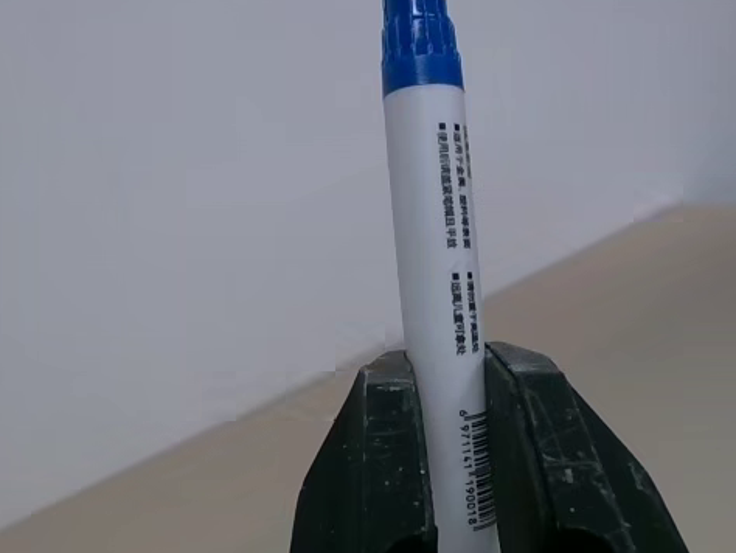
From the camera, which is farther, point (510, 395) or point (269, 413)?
point (269, 413)

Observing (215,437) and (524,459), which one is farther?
(215,437)

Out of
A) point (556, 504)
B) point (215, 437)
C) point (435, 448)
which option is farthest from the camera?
point (215, 437)

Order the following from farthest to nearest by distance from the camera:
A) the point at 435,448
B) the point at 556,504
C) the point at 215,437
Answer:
the point at 215,437 > the point at 435,448 > the point at 556,504

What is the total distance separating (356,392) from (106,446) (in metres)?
0.525

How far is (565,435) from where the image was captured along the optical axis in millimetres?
68

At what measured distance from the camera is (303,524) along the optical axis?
0.209 ft

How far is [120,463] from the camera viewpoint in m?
0.540

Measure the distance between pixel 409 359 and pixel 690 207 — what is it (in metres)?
0.777

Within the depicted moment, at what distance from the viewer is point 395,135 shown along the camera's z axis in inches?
3.55

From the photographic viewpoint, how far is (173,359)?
0.550m

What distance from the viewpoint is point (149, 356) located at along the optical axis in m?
0.540

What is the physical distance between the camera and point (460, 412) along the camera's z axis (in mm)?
87

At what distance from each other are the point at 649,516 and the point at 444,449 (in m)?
0.032

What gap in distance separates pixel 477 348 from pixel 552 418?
0.020 meters

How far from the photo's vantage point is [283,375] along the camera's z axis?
1.972ft

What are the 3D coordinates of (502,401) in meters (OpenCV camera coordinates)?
(0.018, 0.017, 0.080)

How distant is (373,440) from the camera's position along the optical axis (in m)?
0.069

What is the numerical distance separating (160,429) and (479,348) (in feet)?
1.715

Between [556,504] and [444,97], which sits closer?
[556,504]

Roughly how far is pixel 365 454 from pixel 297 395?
0.490 meters

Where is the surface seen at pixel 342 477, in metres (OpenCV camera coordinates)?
(-0.003, 0.022, 0.066)

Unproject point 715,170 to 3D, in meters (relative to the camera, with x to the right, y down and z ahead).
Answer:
(0.487, -0.150, 0.847)
